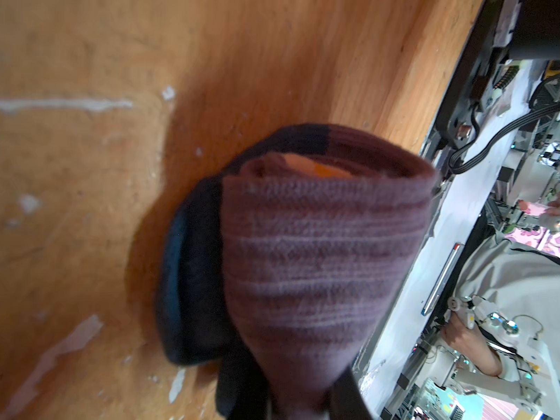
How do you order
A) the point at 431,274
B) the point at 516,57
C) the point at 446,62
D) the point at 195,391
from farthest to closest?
the point at 431,274 > the point at 516,57 > the point at 446,62 > the point at 195,391

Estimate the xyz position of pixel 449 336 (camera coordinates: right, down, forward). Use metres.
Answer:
(0.553, 0.384, 0.743)

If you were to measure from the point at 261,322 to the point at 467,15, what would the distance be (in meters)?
0.199

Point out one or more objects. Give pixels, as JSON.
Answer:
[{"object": "roll", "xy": [316, 254]}]

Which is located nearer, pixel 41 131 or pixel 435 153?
pixel 41 131

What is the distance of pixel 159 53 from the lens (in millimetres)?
53

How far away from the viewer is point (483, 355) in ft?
2.343

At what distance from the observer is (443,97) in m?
0.163

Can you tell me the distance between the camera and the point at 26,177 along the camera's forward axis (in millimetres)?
48

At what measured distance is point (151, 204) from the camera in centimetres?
6.4

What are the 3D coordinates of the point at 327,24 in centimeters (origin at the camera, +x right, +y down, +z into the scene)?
(1.6, -5.8, 7.6)

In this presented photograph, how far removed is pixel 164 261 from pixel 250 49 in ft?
0.198

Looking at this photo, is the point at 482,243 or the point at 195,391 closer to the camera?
the point at 195,391

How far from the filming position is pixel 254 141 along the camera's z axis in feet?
0.251

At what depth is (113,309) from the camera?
6.9cm

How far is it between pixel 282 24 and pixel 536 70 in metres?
0.548

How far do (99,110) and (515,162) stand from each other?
73.8 cm

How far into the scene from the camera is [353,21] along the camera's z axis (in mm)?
83
